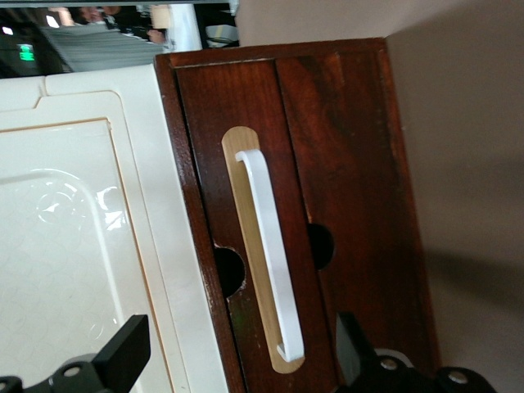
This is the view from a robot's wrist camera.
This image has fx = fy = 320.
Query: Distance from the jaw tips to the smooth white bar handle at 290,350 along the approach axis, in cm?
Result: approximately 6.2 centimeters
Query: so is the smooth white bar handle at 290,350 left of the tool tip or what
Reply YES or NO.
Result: NO
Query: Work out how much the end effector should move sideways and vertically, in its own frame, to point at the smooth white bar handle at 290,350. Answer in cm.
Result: right 3.2 centimeters, down 7.0 centimeters
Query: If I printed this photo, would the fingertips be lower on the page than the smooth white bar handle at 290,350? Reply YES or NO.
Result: NO
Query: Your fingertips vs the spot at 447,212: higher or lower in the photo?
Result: lower
